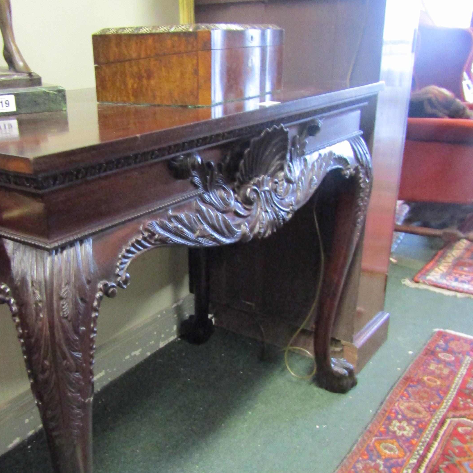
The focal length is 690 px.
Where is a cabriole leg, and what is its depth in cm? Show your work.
Location: (334, 288)
Opposite edges: (325, 389), (350, 178)
Span in pixels = √((350 − 325)² + (389 − 178)²) = 212 px
True span ≈ 53.3 cm
Distance = focal length × true span ÷ span in pixels = 690 × 53.3 ÷ 212 = 173.5 cm
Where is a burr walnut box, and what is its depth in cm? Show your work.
Location: (187, 64)
Opposite edges: (96, 69), (281, 59)
Span in pixels = √((281 − 96)² + (69 − 59)²) = 185 px
True span ≈ 34.4 cm
Distance = focal length × true span ÷ span in pixels = 690 × 34.4 ÷ 185 = 128.3 cm
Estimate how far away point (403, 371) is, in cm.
194.3
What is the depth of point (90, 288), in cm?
101.8
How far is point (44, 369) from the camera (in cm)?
103.3
